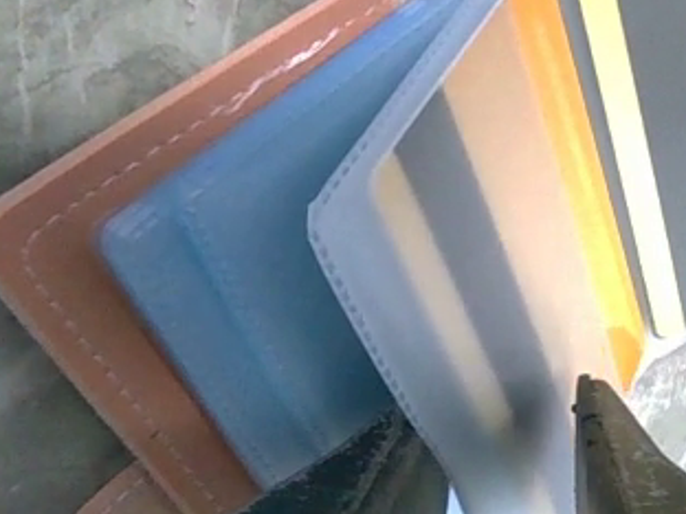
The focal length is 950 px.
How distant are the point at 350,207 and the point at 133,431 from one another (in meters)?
0.046

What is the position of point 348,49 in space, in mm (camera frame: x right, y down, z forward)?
(1, -27, 126)

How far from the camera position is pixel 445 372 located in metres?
0.116

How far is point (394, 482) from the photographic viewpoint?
98mm

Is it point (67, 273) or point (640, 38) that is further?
point (640, 38)

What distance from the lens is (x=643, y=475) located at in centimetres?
9.4

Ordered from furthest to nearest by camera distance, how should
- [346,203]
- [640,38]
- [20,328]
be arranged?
[640,38]
[20,328]
[346,203]

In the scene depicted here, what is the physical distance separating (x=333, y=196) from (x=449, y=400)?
34 millimetres

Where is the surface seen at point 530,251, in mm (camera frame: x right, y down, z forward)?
(27, -1, 137)

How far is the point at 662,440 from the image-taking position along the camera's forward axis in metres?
0.211

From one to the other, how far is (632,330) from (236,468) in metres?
0.082

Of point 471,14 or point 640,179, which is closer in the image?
point 471,14

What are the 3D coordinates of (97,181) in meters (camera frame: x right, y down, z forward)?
(-0.026, -0.008, 0.115)

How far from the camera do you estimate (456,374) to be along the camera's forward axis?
0.119m

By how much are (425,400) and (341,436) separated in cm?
2.0

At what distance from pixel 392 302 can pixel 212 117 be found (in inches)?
1.28

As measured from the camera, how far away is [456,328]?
118mm

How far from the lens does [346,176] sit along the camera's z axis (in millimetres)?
99

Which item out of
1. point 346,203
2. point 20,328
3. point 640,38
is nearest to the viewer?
point 346,203

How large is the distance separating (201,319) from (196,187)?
0.016 metres

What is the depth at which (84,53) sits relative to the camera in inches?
4.49

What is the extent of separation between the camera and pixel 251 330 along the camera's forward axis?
11.8 centimetres
